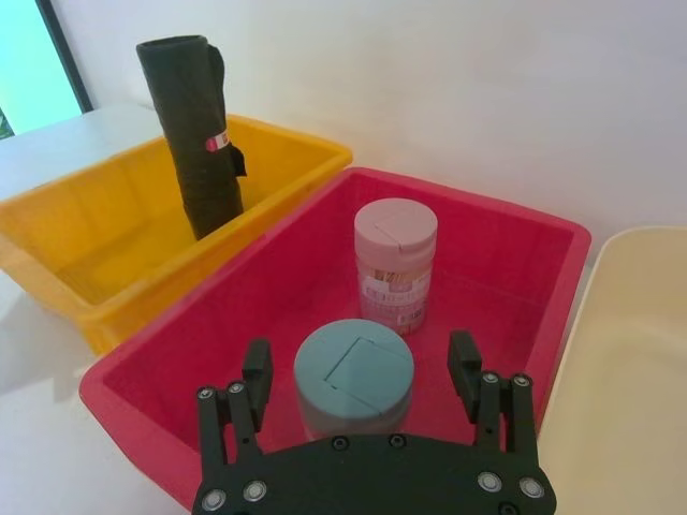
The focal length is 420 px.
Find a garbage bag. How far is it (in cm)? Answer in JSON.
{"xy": [199, 133], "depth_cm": 30.8}
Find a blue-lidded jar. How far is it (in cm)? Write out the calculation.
Position in the image: (354, 376)
Endpoints: (296, 381), (413, 372)
Span in pixels = √((413 − 296)² + (381 − 372)²) = 117 px
Actual span ≈ 4.7 cm
Depth = focal length × actual span ÷ span in pixels = 420 × 4.7 ÷ 117 = 16.9 cm
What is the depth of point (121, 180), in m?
0.367
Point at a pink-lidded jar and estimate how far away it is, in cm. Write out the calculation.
Position in the image: (396, 263)
Endpoints: (356, 266), (432, 266)
Span in pixels = 432 − 356 = 76 px
Actual span ≈ 4.5 cm
Depth = focal length × actual span ÷ span in pixels = 420 × 4.5 ÷ 76 = 24.9 cm
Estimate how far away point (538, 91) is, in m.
0.306
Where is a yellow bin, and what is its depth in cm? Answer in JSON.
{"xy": [98, 230], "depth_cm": 36.4}
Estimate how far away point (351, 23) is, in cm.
36.6
